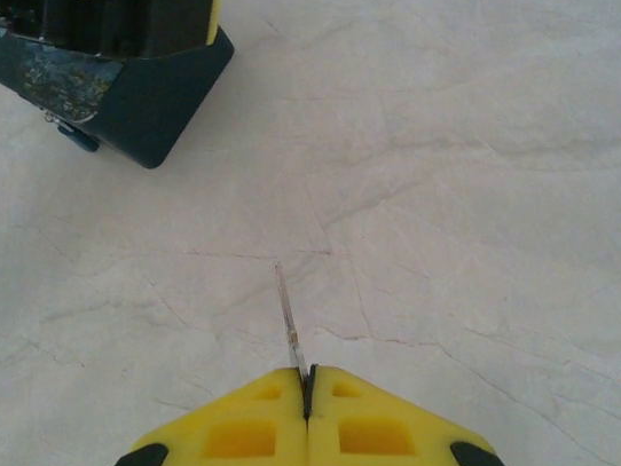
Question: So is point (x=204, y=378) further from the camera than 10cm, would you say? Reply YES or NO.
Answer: YES.

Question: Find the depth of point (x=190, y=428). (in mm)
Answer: 69

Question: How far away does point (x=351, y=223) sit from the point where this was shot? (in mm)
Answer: 283

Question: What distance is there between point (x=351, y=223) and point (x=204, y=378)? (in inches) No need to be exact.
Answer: 5

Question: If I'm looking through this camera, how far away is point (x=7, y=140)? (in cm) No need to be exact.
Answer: 43

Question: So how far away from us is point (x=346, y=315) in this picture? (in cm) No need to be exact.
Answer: 27

